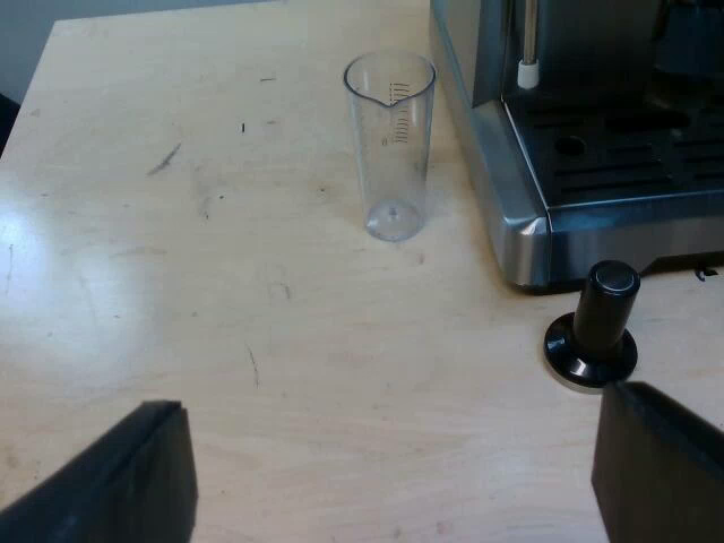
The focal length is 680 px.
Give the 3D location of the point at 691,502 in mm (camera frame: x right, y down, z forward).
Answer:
(41, 28, 89)

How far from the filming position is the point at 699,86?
0.24m

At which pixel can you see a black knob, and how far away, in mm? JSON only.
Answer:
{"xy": [593, 328], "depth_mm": 354}

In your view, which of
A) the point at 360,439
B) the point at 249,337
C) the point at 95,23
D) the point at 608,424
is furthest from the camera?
the point at 95,23

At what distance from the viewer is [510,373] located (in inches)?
15.11

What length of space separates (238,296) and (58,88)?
30.1 cm

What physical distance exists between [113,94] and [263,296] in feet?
0.89

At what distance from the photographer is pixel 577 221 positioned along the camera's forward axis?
15.13 inches

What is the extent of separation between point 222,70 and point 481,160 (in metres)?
0.28

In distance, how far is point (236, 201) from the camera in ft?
1.60

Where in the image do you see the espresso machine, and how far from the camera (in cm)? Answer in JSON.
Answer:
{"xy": [588, 147], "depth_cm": 42.3}

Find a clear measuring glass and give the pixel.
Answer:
(391, 147)

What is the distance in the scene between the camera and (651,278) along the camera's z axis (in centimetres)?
42.6

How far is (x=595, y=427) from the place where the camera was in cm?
36.0

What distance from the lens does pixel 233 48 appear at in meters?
0.62

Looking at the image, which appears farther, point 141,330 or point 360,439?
point 141,330

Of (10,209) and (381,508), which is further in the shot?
(10,209)

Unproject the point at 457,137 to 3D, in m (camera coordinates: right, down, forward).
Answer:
(0.066, -0.116, 0.524)

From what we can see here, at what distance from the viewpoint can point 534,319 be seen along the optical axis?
408mm

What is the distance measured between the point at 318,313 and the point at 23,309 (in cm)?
18.4
